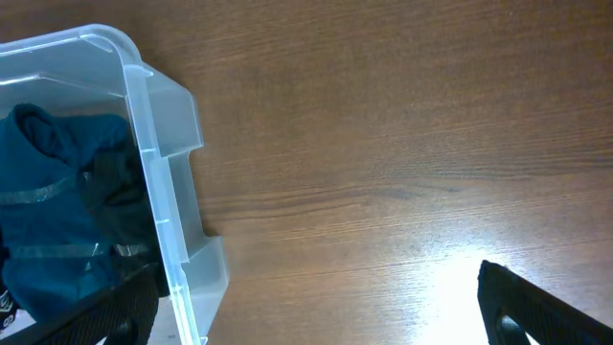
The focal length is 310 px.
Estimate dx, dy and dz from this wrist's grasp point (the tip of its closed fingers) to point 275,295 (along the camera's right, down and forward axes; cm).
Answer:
(-3.3, 11.0, 26.7)

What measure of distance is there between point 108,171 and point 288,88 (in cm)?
19.5

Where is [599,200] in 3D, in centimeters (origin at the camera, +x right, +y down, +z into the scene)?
(31.1, 3.1, 32.4)

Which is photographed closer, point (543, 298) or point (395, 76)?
point (543, 298)

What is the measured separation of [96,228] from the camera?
0.297 metres

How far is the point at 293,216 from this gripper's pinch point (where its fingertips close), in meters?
0.256

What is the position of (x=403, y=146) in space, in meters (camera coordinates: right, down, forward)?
(0.107, -0.027, 0.333)

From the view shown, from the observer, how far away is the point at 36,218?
297 millimetres

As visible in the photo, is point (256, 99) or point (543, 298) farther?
point (256, 99)

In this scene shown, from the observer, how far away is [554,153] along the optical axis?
323 mm

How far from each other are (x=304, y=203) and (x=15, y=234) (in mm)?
289

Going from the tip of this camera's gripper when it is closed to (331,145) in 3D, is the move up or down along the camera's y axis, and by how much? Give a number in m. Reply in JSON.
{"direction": "up", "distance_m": 0.063}

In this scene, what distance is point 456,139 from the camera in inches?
12.93

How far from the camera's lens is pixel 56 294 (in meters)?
0.308

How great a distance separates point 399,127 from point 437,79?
0.063 meters

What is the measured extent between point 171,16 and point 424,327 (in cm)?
44.8

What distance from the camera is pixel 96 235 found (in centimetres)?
30.0

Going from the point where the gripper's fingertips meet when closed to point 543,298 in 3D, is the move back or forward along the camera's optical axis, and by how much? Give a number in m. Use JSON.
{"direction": "back", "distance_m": 0.027}

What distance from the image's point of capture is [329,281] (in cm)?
35.5

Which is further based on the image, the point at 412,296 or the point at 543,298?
the point at 412,296

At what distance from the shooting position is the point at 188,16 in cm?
33.5

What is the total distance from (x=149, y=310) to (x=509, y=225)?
14.26 inches

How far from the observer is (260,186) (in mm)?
349

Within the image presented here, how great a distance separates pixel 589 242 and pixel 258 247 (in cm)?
35.9

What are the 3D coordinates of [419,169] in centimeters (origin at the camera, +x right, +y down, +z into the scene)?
(12.4, -0.2, 33.4)
